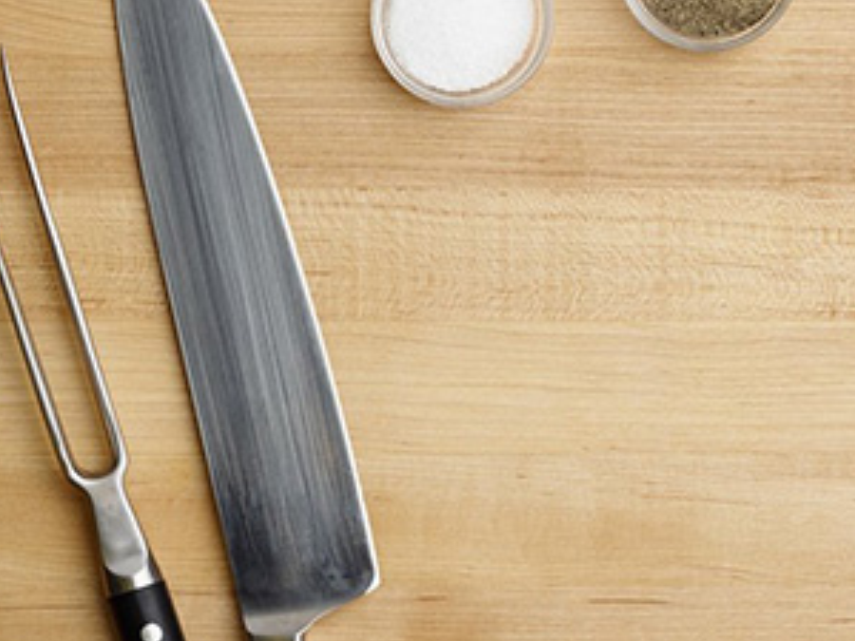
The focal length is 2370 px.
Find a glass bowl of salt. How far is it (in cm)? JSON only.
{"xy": [463, 15], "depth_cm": 78.2}
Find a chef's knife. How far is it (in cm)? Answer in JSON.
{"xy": [255, 405], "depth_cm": 79.5}
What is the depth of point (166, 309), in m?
0.802
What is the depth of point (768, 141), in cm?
79.7
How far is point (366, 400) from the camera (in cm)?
79.8
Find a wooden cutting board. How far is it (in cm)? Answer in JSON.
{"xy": [756, 403], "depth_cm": 80.0}
